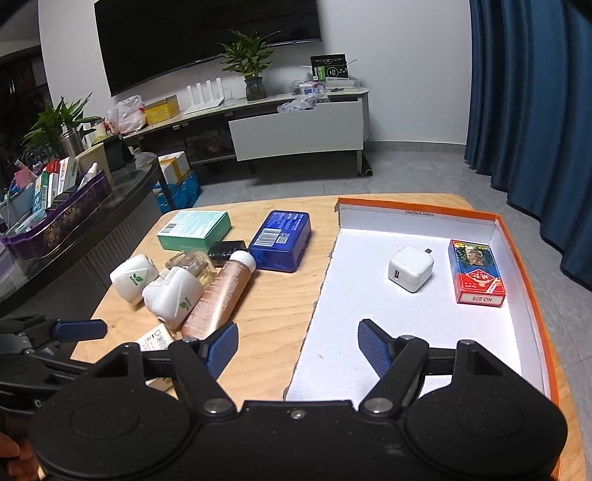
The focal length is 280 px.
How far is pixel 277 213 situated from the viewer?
373 millimetres

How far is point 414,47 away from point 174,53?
1.38 meters

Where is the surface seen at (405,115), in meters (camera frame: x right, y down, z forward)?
(0.651, -0.878, 1.420)

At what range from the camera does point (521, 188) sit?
0.95m

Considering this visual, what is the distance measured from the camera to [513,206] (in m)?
1.03

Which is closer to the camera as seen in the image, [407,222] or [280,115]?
[407,222]

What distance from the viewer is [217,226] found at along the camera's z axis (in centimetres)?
38.4

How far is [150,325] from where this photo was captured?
0.943 ft

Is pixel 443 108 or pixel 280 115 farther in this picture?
pixel 443 108

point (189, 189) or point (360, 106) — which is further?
point (189, 189)

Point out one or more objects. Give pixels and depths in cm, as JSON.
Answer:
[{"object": "blue tin", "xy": [281, 241], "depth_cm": 32.5}, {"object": "white charger", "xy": [410, 268], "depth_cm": 26.6}, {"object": "TV console", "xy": [296, 126], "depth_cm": 111.6}, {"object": "red card box", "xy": [476, 272], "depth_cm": 25.9}, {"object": "green box", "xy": [194, 229], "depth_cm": 37.4}, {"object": "dark counter", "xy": [92, 231], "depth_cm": 39.1}]

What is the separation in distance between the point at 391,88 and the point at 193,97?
116.7cm

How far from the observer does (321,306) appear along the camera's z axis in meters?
0.28

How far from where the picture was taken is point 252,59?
1.06m

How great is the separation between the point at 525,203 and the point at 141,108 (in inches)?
83.53

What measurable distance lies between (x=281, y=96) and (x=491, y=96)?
111.2 centimetres

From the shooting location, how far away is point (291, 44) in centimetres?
115.5

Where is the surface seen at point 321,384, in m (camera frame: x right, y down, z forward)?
(0.020, 0.106, 0.216)
